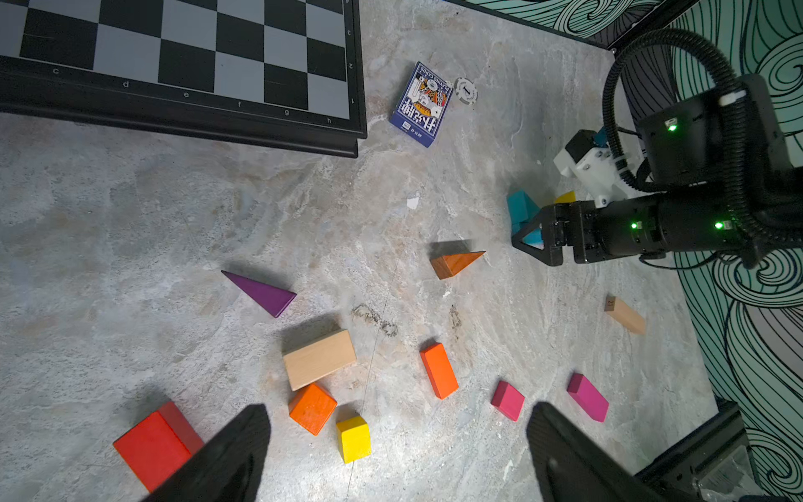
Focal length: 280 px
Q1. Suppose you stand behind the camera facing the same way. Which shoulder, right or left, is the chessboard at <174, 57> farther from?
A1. Right.

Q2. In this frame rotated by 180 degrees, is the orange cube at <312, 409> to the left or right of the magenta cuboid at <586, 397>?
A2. Right.

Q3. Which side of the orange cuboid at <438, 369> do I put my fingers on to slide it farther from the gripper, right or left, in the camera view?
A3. Left.

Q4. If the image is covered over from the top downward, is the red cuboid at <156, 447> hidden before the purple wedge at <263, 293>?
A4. No.

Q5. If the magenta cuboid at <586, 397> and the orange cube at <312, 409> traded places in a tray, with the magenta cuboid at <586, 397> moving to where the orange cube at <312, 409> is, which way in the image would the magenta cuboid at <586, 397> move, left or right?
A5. Left.

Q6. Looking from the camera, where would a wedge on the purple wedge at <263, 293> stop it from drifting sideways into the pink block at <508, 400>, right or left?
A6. Right.

